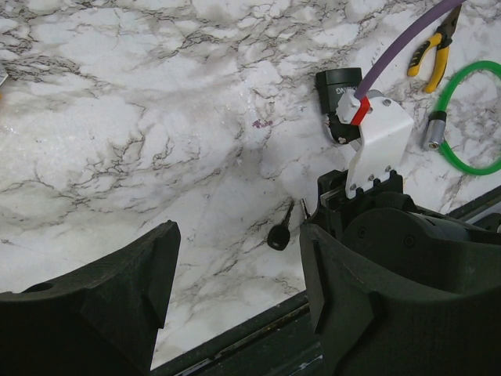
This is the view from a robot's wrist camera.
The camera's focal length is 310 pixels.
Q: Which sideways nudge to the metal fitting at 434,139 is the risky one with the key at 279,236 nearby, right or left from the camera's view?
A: left
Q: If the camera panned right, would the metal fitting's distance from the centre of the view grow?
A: no
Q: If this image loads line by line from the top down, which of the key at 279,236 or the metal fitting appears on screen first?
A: the metal fitting
